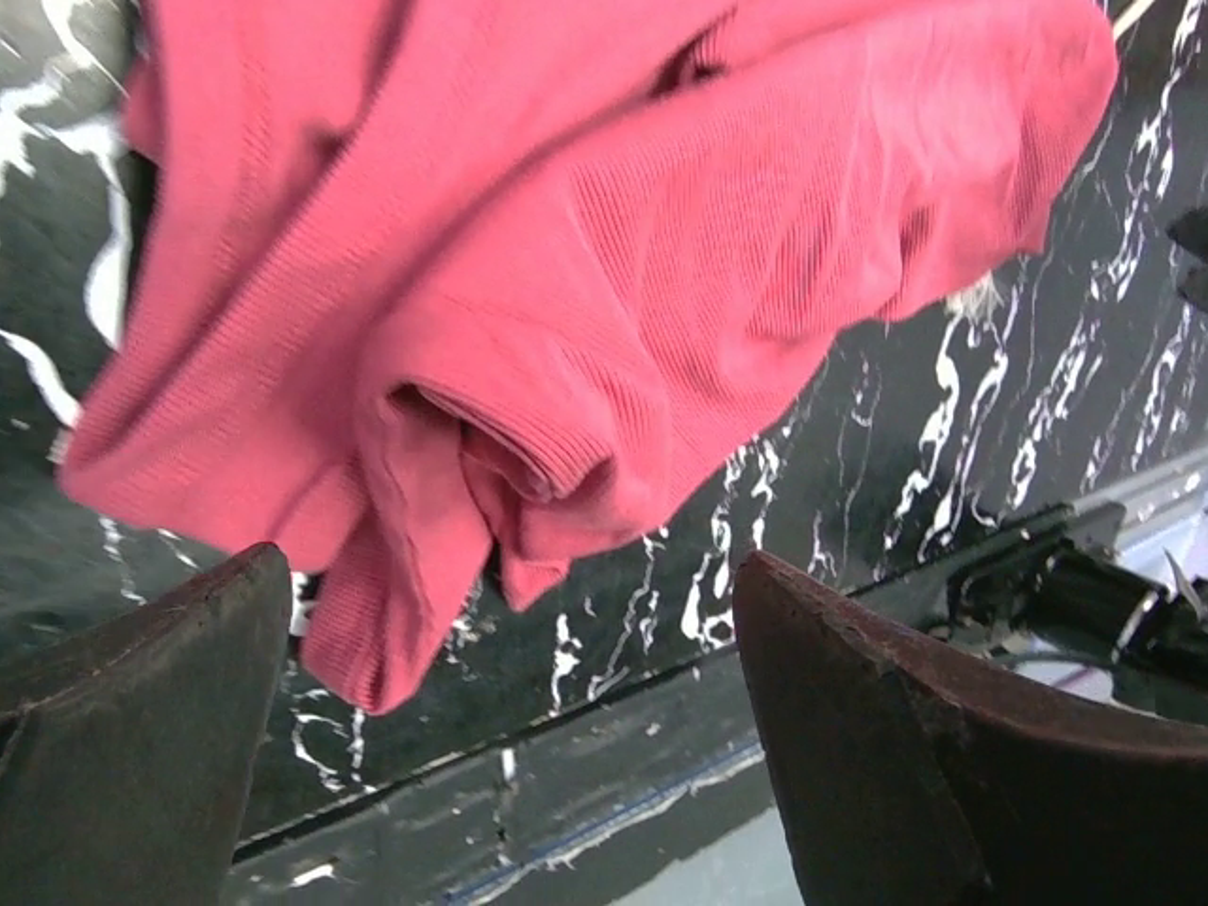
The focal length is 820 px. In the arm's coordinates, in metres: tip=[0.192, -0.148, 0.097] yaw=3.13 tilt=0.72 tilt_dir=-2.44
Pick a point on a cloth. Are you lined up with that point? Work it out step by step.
Cloth: pixel (538, 221)
Going straight down, the gripper lands at: (379, 453)
Offset right in the picture ≈ 0.043 m
Offset up in the picture ≈ 0.050 m
Picture right, in the arm's axes = (cos(yaw), sin(yaw)) = (cos(3.13), sin(3.13)) = (-1.000, 0.012)
Picture up, in the arm's axes = (-sin(yaw), cos(yaw)) = (-0.012, -1.000)
Move = offset right * picture right + offset up * picture up = 0.043 * (-1.000, 0.012) + 0.050 * (-0.012, -1.000) = (-0.044, -0.049) m
Target = tip + move = (0.192, -0.148) + (-0.044, -0.049) = (0.148, -0.197) m
Distance to move = sqrt((-0.044)^2 + (-0.049)^2) = 0.066 m
Lined up (within 0.02 m)? 0.066 >= 0.02, so no
